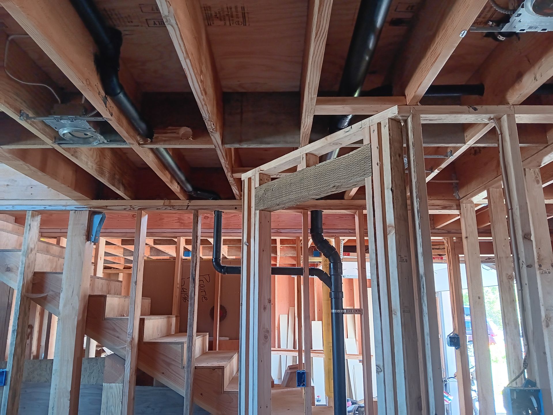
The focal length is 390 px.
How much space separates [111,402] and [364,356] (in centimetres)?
197

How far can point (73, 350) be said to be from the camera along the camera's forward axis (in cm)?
290

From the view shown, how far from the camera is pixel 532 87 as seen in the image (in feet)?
5.35

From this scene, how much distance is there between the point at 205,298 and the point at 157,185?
2.09m

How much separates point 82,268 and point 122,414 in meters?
1.12

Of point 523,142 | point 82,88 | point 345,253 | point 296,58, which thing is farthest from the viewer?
point 345,253

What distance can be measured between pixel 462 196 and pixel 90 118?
2635 mm

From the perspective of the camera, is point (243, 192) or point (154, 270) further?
point (154, 270)

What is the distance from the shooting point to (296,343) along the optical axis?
6773 mm

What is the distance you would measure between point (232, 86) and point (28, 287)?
237 centimetres

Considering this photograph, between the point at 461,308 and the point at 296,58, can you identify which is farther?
the point at 461,308

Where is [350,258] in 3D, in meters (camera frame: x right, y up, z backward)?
(1.28, -0.87, -6.77)

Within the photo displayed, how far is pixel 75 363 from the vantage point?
2.91 meters

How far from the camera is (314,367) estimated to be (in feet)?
22.3

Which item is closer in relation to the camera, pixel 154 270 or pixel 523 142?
pixel 523 142

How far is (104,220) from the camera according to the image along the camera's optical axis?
3.65m

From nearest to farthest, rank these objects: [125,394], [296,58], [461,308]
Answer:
[296,58]
[125,394]
[461,308]

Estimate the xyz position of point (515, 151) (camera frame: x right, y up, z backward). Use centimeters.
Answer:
(92, 22, -152)

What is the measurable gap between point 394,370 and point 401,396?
75mm

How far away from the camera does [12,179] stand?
3.24 meters

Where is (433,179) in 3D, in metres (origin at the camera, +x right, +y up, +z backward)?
(1.27, 0.22, -3.18)

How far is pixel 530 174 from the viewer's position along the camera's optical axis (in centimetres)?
242

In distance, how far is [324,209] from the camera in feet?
11.0
